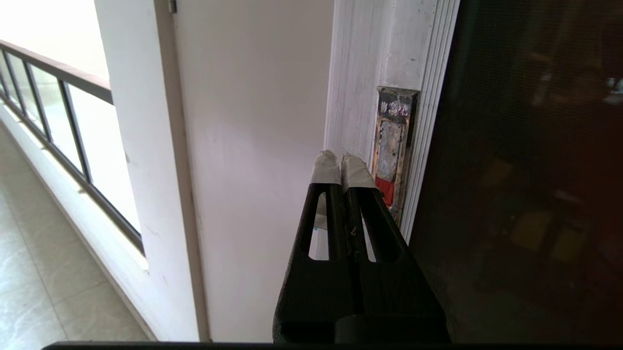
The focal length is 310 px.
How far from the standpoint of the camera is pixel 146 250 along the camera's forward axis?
1252mm

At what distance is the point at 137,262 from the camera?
142.3 centimetres

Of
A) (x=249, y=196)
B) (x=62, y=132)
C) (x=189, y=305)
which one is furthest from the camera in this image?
(x=62, y=132)

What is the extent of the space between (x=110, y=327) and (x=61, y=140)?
64.29 inches

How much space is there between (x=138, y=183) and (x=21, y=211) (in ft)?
8.360

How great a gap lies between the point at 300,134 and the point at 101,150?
1610 millimetres

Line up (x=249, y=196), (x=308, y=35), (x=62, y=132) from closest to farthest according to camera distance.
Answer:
(x=308, y=35) < (x=249, y=196) < (x=62, y=132)

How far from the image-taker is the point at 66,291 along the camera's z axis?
1.926 metres

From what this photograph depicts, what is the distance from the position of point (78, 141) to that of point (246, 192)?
73.55 inches

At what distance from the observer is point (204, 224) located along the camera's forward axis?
89.3 centimetres

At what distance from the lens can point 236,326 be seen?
953 millimetres

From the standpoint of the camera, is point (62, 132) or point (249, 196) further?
point (62, 132)

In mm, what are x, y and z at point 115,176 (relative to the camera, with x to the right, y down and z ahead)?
(-1008, 0, 1604)

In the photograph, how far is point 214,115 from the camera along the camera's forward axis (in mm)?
703

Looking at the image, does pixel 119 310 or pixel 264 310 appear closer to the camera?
pixel 264 310

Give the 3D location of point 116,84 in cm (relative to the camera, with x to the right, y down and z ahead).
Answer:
(-62.8, -29.3, 100.3)

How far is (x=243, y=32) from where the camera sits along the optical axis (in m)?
0.565

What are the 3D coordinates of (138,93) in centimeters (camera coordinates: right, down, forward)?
(-49.9, -23.7, 89.8)

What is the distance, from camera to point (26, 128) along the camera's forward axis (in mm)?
3156

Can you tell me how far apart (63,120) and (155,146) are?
1861mm

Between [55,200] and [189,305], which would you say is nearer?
[189,305]

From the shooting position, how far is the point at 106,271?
200.0cm

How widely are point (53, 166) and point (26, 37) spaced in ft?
3.299
